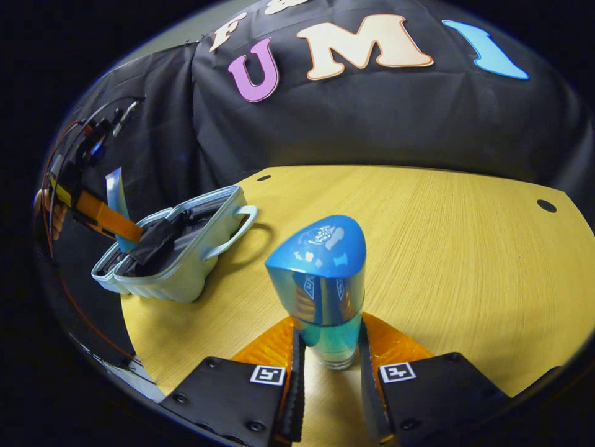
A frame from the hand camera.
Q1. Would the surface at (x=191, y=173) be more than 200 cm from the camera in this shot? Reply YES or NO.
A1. NO

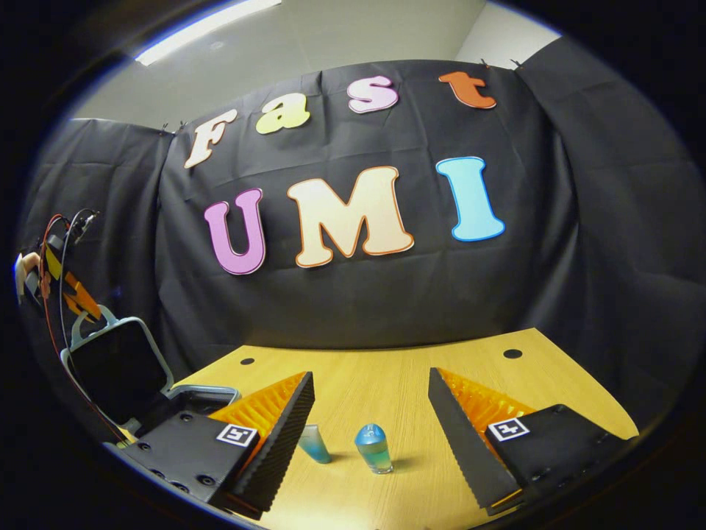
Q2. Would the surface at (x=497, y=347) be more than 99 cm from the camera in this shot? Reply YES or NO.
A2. NO

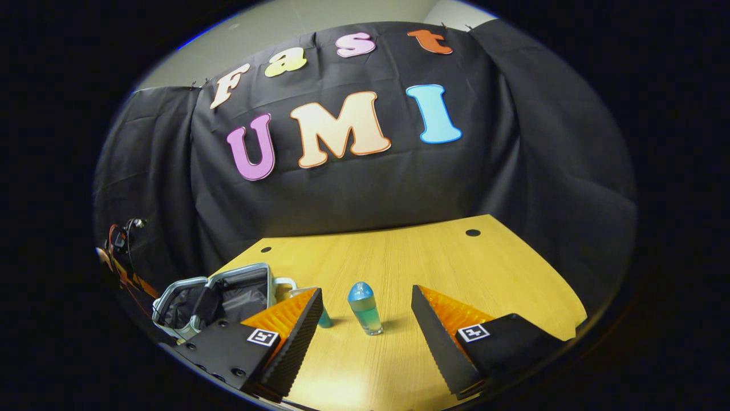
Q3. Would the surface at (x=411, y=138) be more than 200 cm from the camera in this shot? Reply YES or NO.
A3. NO

